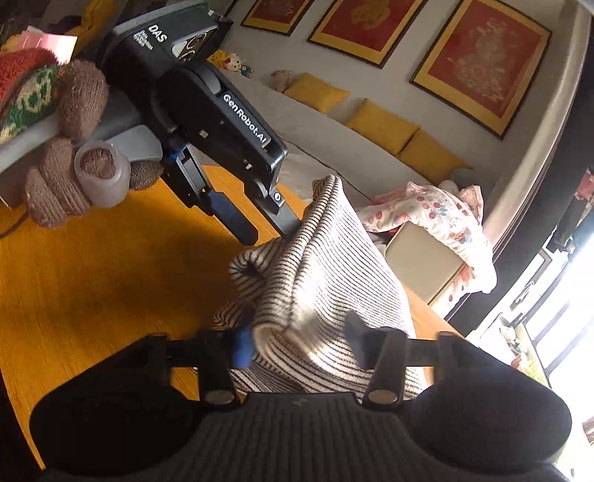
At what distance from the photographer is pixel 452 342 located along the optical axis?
7.9cm

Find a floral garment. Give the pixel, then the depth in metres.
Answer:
(438, 211), 0.748 metres

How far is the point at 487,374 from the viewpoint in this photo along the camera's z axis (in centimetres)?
5.6

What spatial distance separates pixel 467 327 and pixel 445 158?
3.067 ft

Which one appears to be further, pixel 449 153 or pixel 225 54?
pixel 225 54

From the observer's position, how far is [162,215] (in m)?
0.28

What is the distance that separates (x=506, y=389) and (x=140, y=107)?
0.718 ft

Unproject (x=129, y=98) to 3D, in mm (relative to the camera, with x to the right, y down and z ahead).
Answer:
(-112, -99, 134)

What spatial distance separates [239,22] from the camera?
2.02 m

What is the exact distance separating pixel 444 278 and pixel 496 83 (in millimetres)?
1381

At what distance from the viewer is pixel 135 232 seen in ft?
0.77

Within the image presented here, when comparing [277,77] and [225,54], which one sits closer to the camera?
[277,77]

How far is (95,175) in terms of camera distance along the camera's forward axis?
0.12 m

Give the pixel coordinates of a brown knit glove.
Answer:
[67,178]

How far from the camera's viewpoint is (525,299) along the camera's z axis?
2.84m

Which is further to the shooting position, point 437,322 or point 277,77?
point 277,77

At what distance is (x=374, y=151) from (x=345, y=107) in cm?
45.5

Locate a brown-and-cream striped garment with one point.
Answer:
[334, 267]

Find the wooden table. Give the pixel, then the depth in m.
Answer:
(93, 278), 0.168 m

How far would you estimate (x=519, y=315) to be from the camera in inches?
111.04

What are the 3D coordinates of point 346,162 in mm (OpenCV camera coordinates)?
(263, -519, 1548)
